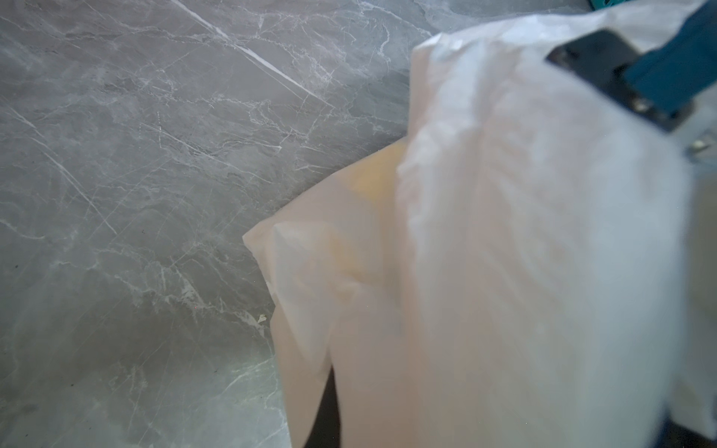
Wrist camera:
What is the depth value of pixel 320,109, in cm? 26.5 centimeters.
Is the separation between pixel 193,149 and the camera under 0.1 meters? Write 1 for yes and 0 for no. 0
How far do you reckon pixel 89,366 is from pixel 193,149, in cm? 19.6 centimeters.
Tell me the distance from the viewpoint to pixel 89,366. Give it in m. 0.210 meters.
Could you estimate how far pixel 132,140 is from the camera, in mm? 257 millimeters.
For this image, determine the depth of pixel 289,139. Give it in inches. 10.1 inches.
